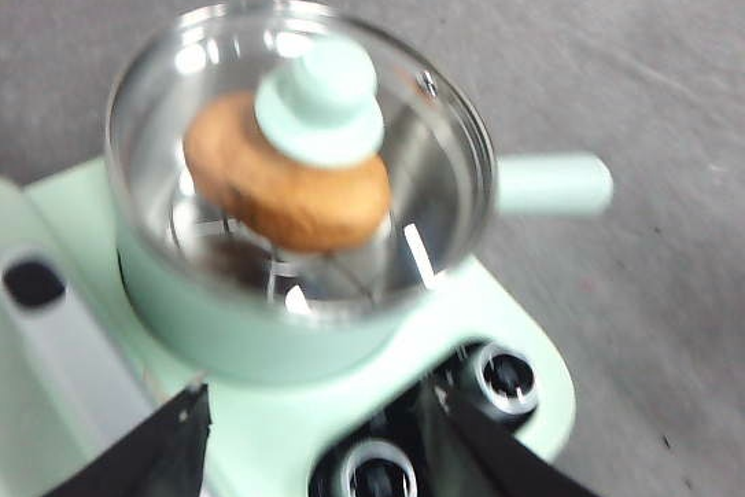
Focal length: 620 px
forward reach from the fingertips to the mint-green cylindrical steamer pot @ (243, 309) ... 3.6 in.
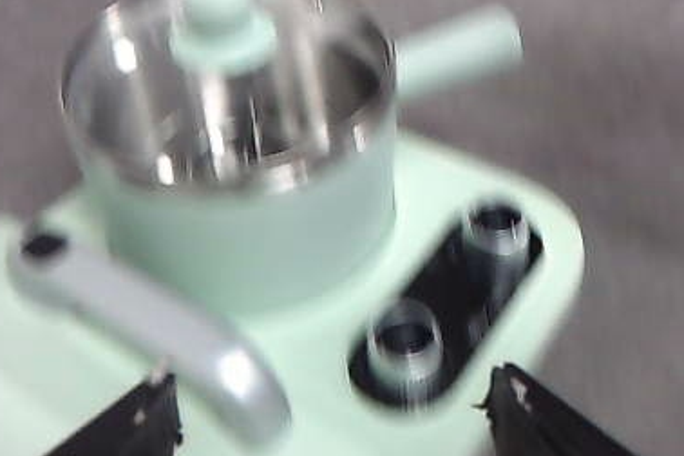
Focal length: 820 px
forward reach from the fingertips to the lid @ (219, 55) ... 10.3 in.
